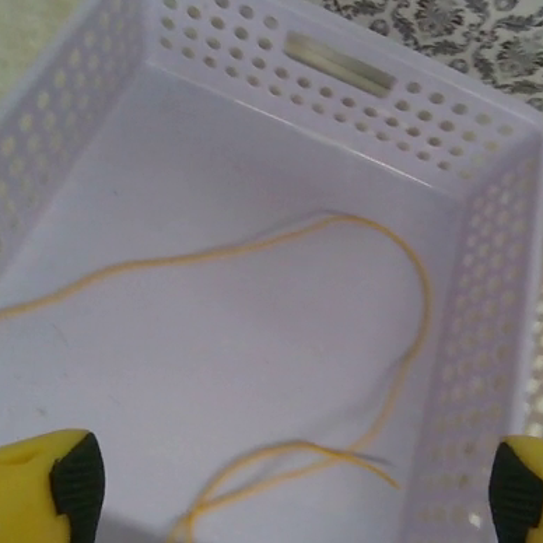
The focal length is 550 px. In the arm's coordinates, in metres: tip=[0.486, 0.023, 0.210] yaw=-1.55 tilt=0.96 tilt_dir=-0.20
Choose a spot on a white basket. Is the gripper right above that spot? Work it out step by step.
White basket: at (209, 136)
Spot straight below the gripper: (174, 510)
Offset right in the picture: about -0.001 m
Offset up in the picture: about 0.213 m
Picture right, in the arm's axes = (cos(yaw), sin(yaw)) = (cos(-1.55), sin(-1.55)) = (0.021, -1.000)
Picture up, in the arm's axes = (-sin(yaw), cos(yaw)) = (1.000, 0.021)
Move = offset right * picture right + offset up * picture up = -0.001 * (0.021, -1.000) + 0.213 * (1.000, 0.021) = (0.213, 0.005) m
Target = tip + move = (0.486, 0.023) + (0.213, 0.005) = (0.699, 0.028) m
Distance to move = sqrt(0.213^2 + 0.005^2) = 0.213 m
Lined up (within 0.02 m)? 0.213 >= 0.02, so no
